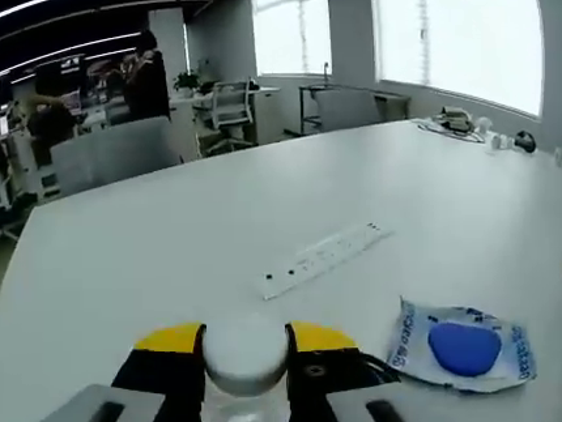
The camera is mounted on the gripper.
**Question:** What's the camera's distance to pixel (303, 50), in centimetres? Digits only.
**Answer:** 328.5

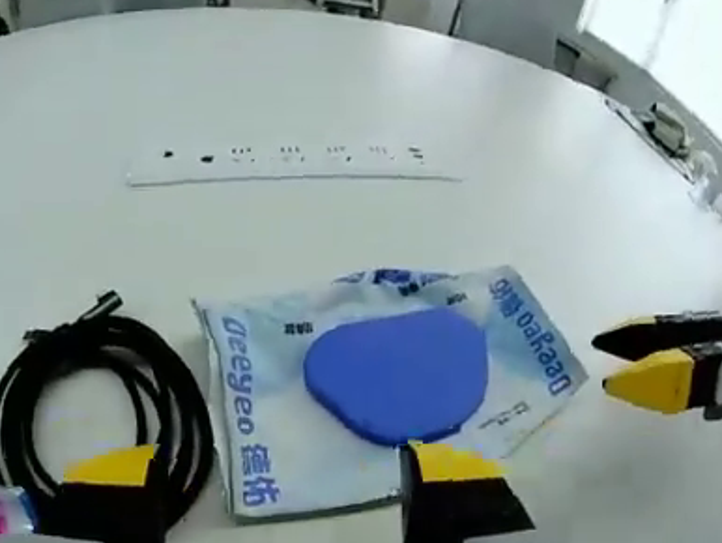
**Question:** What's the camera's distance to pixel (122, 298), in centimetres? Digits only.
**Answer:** 19.3

